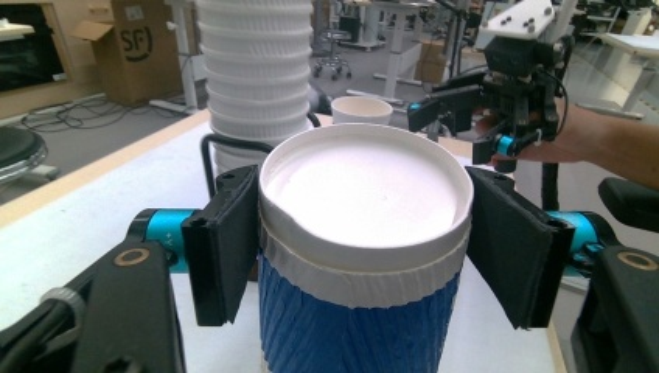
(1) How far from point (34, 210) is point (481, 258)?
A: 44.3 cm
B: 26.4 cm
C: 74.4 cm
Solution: A: 44.3 cm
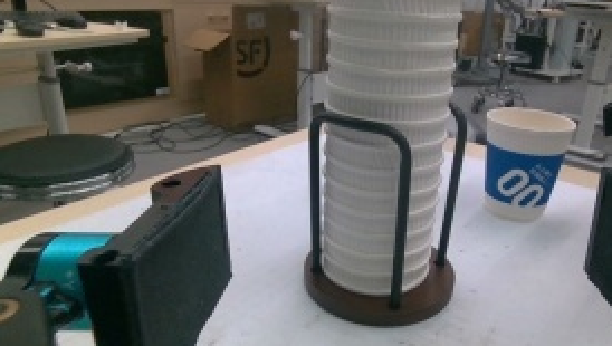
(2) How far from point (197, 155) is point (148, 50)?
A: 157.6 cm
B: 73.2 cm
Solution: B: 73.2 cm
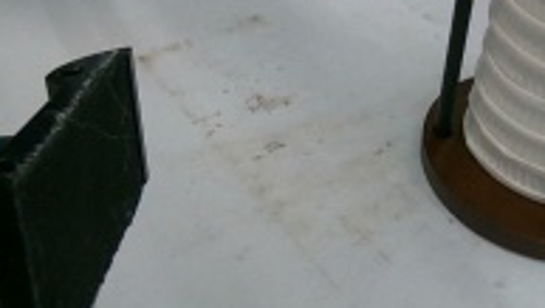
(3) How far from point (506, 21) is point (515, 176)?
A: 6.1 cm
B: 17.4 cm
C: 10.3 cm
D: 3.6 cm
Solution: A: 6.1 cm
